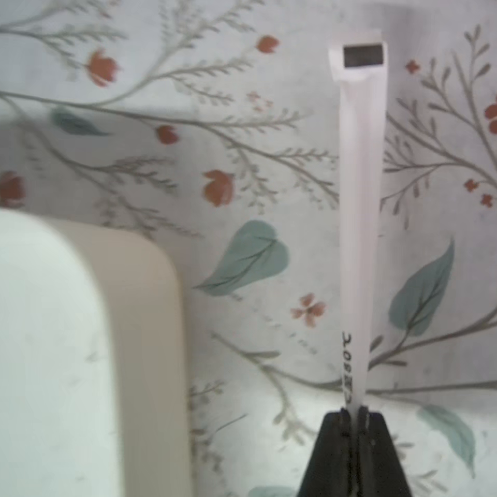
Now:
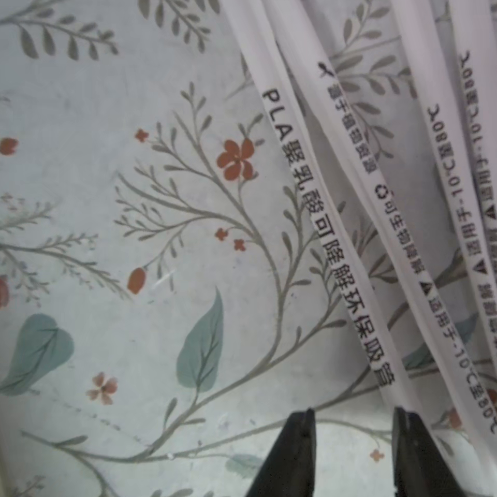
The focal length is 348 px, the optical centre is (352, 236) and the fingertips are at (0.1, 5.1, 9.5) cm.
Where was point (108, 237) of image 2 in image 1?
[351, 161]
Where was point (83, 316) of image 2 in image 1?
[306, 233]
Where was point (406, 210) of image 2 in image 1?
out of view
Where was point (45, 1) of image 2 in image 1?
out of view
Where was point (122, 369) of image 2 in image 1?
[334, 295]
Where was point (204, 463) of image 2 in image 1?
[395, 406]
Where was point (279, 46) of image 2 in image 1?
out of view
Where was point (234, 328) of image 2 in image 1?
[460, 281]
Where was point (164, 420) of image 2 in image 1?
[365, 355]
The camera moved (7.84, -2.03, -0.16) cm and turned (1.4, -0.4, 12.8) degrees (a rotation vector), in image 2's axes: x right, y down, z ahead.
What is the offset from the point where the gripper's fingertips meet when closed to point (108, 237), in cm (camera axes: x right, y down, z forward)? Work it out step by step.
Match in image 1: (351, 161)
Lens distortion: small
Without the rotation = (351, 161) rotated by (-1.4, 0.4, -12.8) degrees = (338, 172)
Shift in x = 338 - 108 = 230 px
Pixels from centre = 338 - 352 = -14 px
Depth = (focal length × move right - pixels from centre × move ahead) / shift = (348 × 7.84 - (-14) × (-0.16)) / 230 = (2728.32 - 2.24) / 230 = 2726.08 / 230 = 11.9 cm
Right of the camera = (x - centre x) × depth / focal length = (108 - 352) × 11.9 / 348 = -8.3 cm
Down from the camera = (y - centre y) × depth / focal length = (237 - 236) × 11.9 / 348 = 0.0 cm
Offset = (right, down, depth) - fingertips = (-8.3, 0.0, 11.9) - (0.1, 5.1, 9.5) = (-8.4, -5.1, 2.4) cm
Would the fingertips close on that exact spot? no
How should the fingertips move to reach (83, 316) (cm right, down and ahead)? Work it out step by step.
Match in image 1: (306, 233)
Lens distortion: small
Without the rotation = (306, 233) rotated by (-1.4, 0.4, -12.8) degrees = (310, 251)
Shift in x = 310 - 83 = 227 px
Pixels from centre = 310 - 352 = -42 px
Depth = (focal length × move right - pixels from centre × move ahead) / shift = (348 × 7.84 - (-42) × (-0.16)) / 227 = (2728.32 - 6.72) / 227 = 2721.6 / 227 = 12.0 cm
Right of the camera ≈ -9.3 cm
Down from the camera ≈ 2.6 cm
Offset = (right, down, depth) - fingertips = (-9.3, 2.6, 12.0) - (0.1, 5.1, 9.5) = (-9.4, -2.5, 2.5) cm
Would the fingertips close on that exact spot? no
